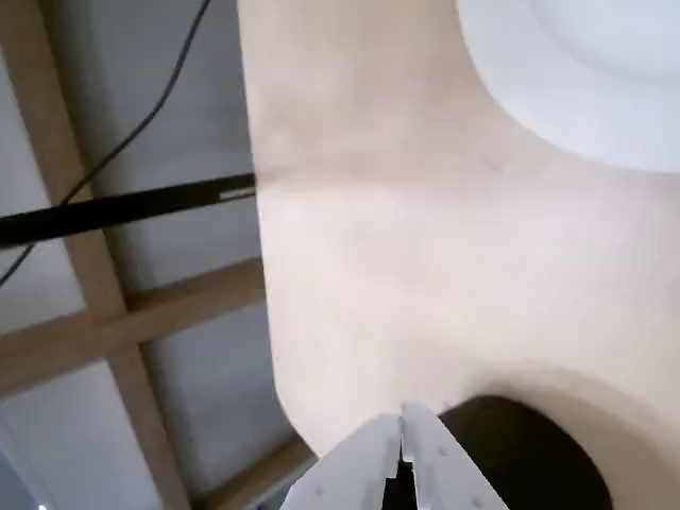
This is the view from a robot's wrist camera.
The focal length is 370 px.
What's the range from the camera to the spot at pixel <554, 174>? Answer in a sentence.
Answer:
It's roughly 16.7 cm from the lens.
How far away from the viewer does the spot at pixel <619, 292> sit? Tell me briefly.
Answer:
15.7 cm or so.
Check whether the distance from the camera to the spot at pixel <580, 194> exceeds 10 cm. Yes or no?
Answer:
Yes
